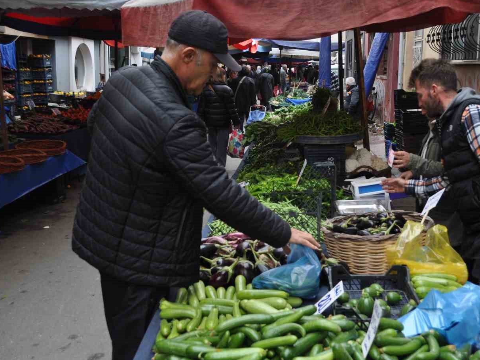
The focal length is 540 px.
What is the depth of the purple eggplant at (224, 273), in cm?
273.6
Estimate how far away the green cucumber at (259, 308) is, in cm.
231.4
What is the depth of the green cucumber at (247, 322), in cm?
208.8
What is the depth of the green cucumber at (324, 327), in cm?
206.4
